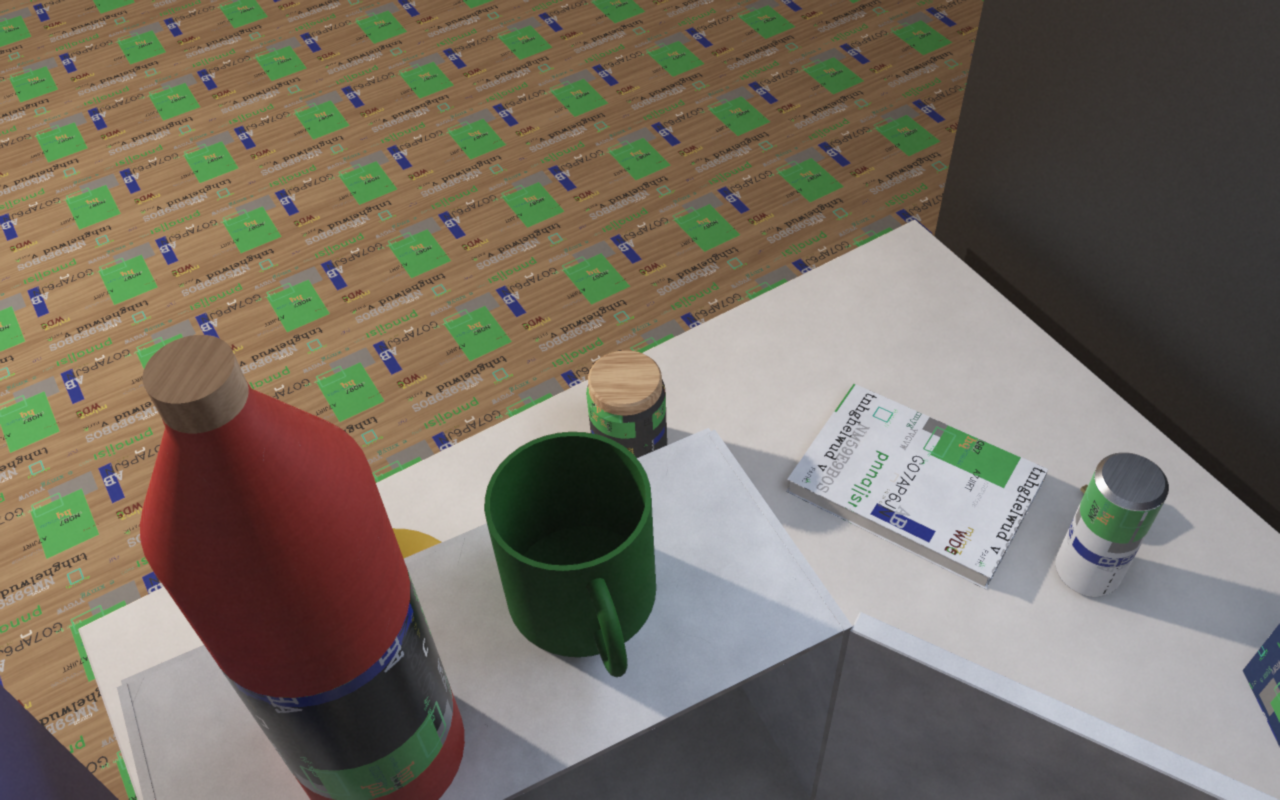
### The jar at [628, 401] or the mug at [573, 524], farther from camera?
The jar.

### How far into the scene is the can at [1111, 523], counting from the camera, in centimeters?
Around 88.6 centimetres.

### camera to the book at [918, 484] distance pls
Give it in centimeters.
Around 102.0 centimetres.

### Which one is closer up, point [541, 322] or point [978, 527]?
Point [978, 527].

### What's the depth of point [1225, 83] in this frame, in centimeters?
Around 90.8 centimetres.

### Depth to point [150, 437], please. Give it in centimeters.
Around 200.8 centimetres.

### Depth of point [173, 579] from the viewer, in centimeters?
Around 42.7 centimetres.

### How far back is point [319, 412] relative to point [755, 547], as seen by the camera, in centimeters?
Around 132.7 centimetres.

